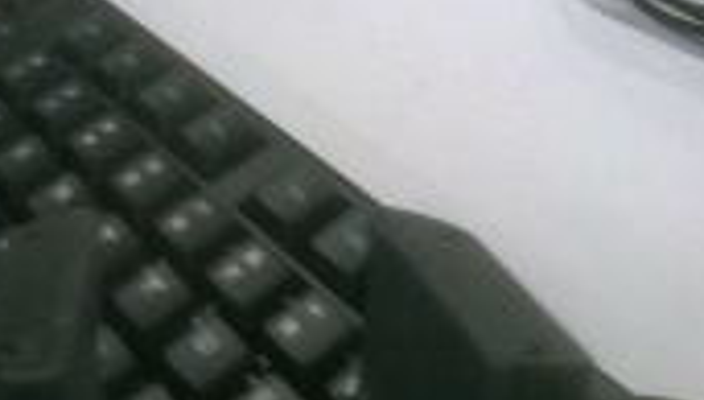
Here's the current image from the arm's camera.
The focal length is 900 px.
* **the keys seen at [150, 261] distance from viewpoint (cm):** 19.7
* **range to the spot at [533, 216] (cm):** 23.6
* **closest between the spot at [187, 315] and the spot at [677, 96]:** spot at [187, 315]
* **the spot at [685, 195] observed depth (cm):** 24.1
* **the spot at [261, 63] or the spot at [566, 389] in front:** spot at [566, 389]
